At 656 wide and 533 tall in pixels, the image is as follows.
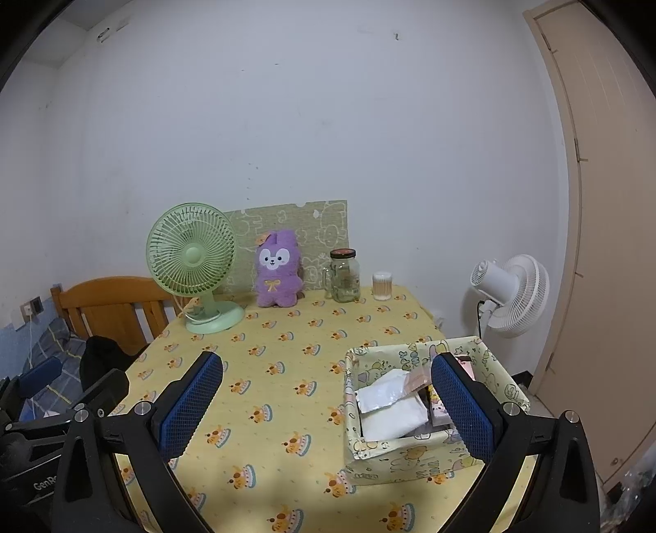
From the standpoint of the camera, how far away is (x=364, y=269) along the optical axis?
0.81m

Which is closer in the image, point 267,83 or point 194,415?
point 194,415

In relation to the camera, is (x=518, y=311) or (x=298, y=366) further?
(x=518, y=311)

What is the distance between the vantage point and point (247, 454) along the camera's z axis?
267 mm

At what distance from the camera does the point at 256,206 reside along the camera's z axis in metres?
0.73

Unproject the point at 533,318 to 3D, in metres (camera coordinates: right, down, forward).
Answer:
(0.618, 0.108, 0.561)

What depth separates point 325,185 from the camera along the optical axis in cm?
72.2

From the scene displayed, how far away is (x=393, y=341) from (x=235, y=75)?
90.6 centimetres

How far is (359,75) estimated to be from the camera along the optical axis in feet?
1.96

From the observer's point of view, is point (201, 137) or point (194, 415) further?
point (201, 137)

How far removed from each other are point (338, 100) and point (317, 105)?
66mm

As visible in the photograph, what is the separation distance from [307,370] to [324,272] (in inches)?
16.47

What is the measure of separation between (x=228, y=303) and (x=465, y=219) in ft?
2.71

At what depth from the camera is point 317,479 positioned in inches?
9.09

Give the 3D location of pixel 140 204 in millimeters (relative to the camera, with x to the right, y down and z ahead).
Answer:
(-663, -279, 691)

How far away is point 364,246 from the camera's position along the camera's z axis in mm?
787

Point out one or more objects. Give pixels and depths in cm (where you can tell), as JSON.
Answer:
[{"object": "purple bunny toy", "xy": [279, 269], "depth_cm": 69.3}, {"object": "white fan", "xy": [512, 293], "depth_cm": 64.3}, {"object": "green fan", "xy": [192, 267], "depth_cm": 49.6}, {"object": "glass jar", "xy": [343, 276]}]

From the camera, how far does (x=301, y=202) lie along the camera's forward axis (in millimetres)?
737
